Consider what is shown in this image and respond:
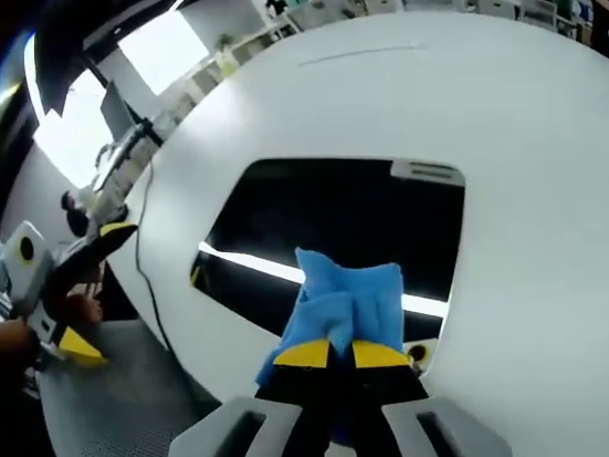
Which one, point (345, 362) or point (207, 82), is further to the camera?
point (207, 82)

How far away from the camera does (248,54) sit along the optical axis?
9.622 ft

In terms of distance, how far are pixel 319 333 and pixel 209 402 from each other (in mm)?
134

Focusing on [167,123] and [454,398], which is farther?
[167,123]

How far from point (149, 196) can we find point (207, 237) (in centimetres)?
31.4

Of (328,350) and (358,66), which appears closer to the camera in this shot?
(328,350)

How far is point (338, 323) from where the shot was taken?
102 mm

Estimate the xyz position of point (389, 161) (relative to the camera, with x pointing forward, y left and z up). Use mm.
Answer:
(179, -70, 57)

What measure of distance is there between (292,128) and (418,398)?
0.30 meters

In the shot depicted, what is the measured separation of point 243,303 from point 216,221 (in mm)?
107

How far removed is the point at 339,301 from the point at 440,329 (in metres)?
0.06

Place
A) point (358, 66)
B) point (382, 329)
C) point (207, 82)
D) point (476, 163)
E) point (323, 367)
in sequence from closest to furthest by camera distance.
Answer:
point (323, 367) → point (382, 329) → point (476, 163) → point (358, 66) → point (207, 82)

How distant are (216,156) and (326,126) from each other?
190 mm

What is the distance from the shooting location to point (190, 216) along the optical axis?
11.18 inches

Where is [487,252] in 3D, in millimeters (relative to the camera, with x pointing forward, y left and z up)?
(114, -115, -15)

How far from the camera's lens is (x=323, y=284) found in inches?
4.78

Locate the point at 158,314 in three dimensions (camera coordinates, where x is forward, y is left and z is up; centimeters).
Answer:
(22.3, 17.5, -9.8)

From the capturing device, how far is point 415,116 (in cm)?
20.2

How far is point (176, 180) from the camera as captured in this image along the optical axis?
0.38 meters

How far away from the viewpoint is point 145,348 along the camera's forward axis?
7.71 inches

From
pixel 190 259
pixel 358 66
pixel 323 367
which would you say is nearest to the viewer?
pixel 323 367

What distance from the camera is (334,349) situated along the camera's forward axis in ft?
0.32

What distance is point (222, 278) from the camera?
195 millimetres
